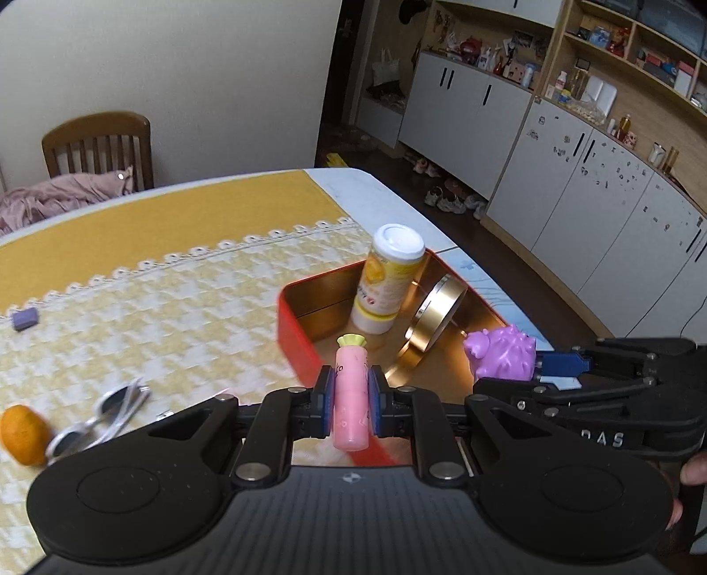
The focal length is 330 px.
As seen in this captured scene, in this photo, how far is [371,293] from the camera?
0.980ft

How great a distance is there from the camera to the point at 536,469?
5.4 cm

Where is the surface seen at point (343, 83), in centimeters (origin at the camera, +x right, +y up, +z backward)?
(-6.9, 198.5, -265.5)

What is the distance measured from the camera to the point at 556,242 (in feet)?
5.47

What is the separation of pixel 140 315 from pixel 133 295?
1.31 inches

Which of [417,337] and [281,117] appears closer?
[417,337]

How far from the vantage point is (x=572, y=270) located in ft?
5.33

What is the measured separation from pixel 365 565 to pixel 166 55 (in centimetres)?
121.6

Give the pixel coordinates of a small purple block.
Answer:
[25, 319]

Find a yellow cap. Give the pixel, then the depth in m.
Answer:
(351, 340), 0.165 m

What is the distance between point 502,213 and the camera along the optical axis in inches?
76.69

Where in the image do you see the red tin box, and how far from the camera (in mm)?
(292, 336), 267 mm

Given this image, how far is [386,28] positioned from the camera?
224.9cm

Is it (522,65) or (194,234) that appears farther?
(522,65)

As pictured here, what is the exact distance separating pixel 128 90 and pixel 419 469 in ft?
3.98

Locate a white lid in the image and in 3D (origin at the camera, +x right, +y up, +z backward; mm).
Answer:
[400,241], at (42, 45, -276)

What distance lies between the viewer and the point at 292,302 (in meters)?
0.30

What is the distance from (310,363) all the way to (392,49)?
3.17m

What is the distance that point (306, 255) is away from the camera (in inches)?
16.32

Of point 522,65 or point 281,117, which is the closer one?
point 281,117

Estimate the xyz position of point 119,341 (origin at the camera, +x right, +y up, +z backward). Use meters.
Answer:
(-0.234, -0.047, -0.275)

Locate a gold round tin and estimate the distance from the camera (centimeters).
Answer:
(438, 312), 28.7 centimeters
